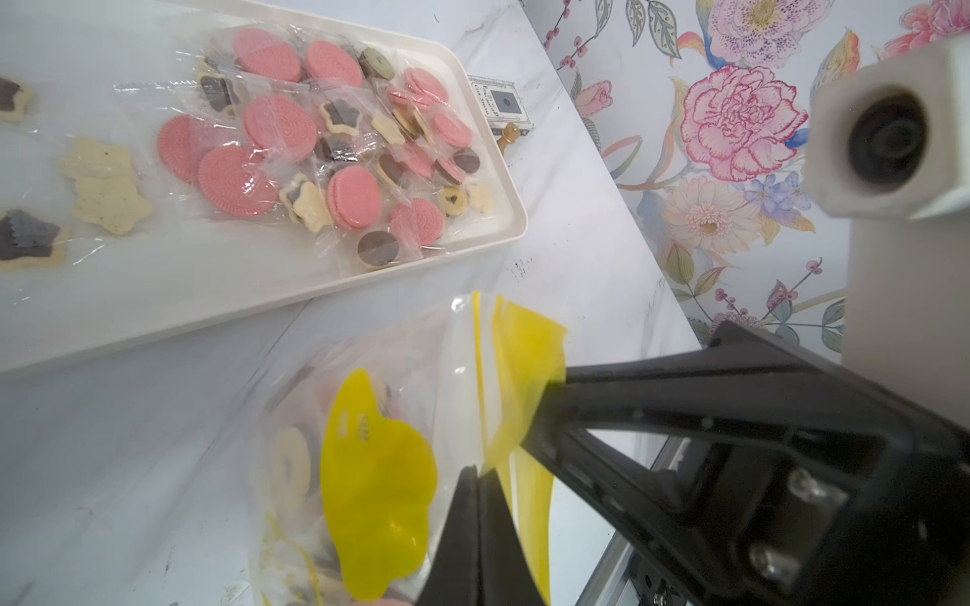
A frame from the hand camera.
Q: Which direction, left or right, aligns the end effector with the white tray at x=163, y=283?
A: left
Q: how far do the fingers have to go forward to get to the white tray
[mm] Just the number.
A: 114
